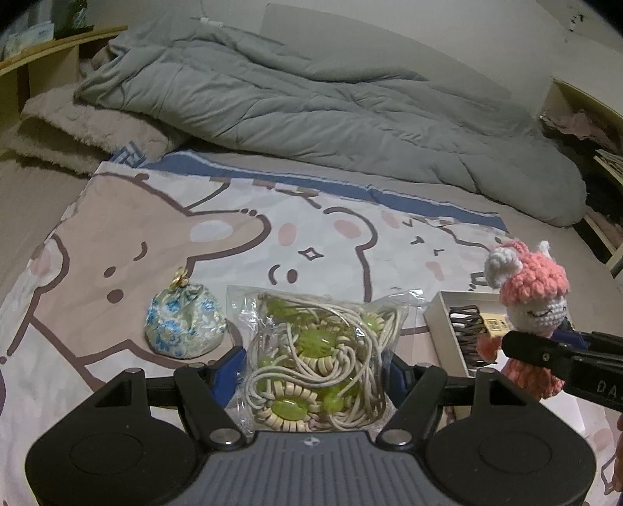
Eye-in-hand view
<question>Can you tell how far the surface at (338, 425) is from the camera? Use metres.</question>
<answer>0.118 meters</answer>
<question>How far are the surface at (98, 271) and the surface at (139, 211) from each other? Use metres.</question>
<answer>0.132 meters</answer>
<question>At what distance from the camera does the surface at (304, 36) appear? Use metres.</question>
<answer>0.793 meters</answer>
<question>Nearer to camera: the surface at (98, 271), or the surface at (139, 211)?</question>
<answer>The surface at (98, 271)</answer>
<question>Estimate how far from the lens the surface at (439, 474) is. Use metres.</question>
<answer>0.045 meters</answer>
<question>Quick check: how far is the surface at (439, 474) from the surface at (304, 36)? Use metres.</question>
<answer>1.226 meters</answer>
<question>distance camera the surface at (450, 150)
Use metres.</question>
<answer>0.704 meters</answer>
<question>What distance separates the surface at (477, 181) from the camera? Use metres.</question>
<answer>0.748 meters</answer>
